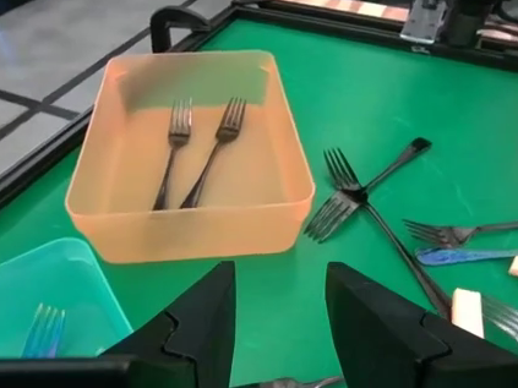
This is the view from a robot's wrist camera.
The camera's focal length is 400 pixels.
sideways move to the amber tray at pixel (114, 196): left 13.9 centimeters
the amber tray at pixel (114, 196) along-axis distance ahead of gripper: 27.1 centimeters
